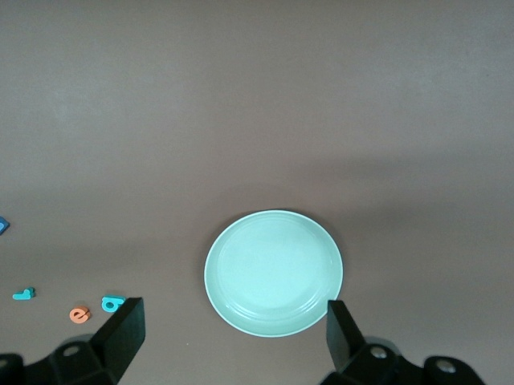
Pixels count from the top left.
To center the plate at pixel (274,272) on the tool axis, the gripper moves 0.04m right and 0.09m down.
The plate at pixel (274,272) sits 0.31m from the gripper's fingertips.
